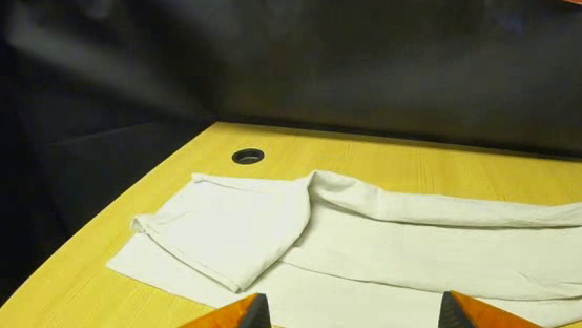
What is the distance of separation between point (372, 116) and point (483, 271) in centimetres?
34.3

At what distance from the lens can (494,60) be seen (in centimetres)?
41.2

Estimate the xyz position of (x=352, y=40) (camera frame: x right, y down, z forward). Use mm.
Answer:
(86, -210, 466)

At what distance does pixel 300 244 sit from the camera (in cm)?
34.4

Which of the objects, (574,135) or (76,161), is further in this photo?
(76,161)

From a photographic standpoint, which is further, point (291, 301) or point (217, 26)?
point (217, 26)

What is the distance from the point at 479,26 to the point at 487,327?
0.461 m

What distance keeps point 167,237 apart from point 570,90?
0.631m

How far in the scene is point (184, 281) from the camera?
30.3 cm

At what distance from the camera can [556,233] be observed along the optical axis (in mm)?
308

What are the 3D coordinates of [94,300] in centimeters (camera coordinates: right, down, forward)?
(-20.8, 15.4, 27.5)

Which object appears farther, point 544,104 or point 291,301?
point 544,104

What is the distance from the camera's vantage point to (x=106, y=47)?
0.568m

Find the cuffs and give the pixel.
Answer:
(194, 236)

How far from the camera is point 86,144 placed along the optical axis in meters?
0.641

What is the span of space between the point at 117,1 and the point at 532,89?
2.507ft

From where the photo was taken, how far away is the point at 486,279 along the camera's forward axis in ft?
0.887

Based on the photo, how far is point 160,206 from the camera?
0.436 m

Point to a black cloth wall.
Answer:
(353, 57)
